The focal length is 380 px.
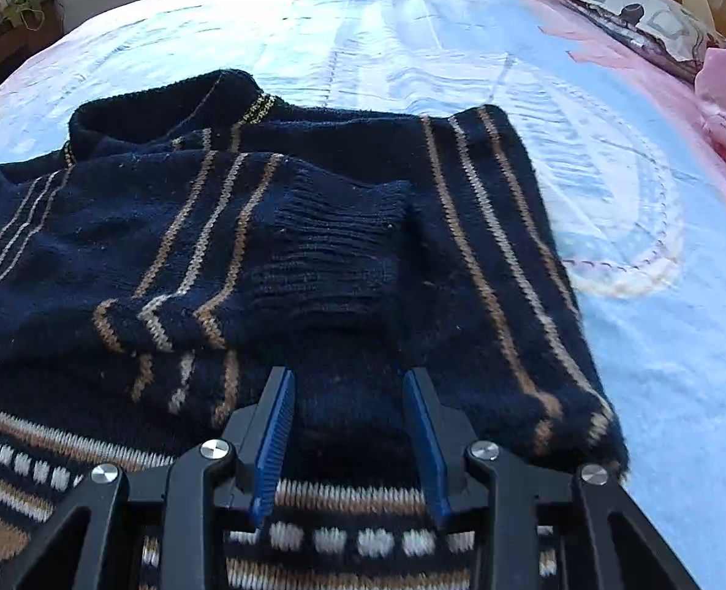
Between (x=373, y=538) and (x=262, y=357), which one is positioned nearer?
(x=373, y=538)

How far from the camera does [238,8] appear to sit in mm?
494

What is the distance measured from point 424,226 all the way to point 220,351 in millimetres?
101

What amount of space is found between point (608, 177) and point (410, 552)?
0.27 m

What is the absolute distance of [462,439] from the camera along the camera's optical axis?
8.4 cm

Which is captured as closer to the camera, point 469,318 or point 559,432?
point 559,432

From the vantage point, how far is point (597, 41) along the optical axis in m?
0.46

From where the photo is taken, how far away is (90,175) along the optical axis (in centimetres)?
17.7

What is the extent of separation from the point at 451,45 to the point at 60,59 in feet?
2.46

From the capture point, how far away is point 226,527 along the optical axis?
0.203ft

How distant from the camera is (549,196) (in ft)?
0.68

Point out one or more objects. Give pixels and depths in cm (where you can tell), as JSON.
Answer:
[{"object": "sweater", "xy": [233, 252], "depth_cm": 15.0}, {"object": "ribbed cuff", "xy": [337, 252], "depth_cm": 15.2}, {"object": "pillow", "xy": [631, 13]}]

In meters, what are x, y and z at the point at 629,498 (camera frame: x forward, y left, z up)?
(0.057, -0.057, -0.044)

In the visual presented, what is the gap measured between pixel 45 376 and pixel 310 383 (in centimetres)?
12.0

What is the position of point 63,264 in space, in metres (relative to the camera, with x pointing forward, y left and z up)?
(0.143, 0.149, 0.014)

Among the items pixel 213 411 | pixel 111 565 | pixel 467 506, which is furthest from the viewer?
pixel 213 411

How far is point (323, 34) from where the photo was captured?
37.0 cm

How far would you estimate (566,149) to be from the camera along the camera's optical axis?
24.0 centimetres
